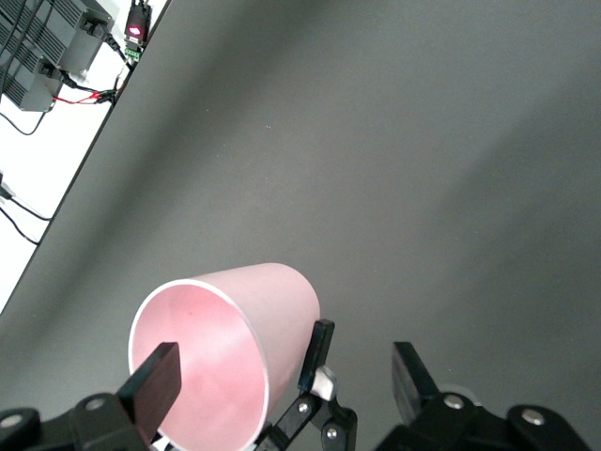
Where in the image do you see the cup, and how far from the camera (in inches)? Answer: x=230, y=338, 8.5in
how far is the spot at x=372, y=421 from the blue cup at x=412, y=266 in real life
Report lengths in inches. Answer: blue cup not found
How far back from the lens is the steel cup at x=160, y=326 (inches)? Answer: no steel cup visible
